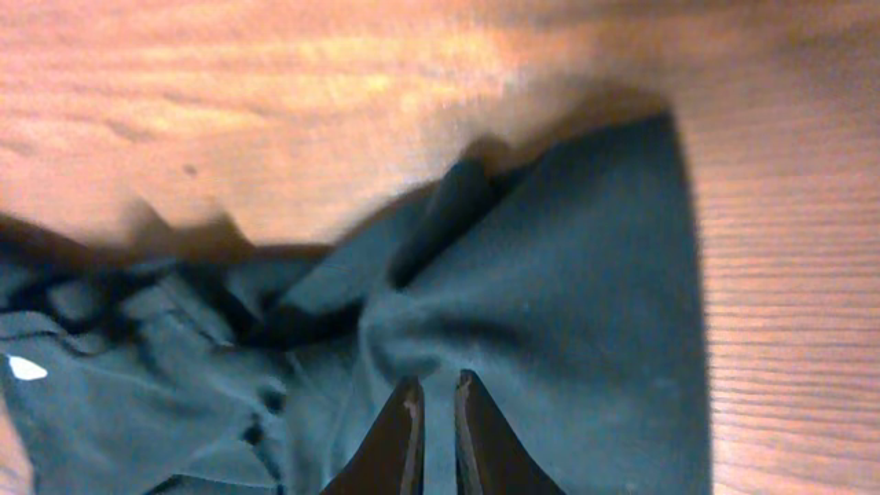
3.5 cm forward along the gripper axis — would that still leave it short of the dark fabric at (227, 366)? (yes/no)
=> yes
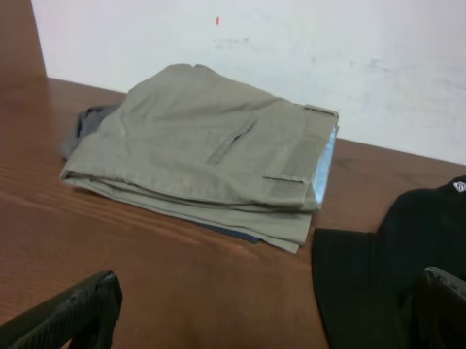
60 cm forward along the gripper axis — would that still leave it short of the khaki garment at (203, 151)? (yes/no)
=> no
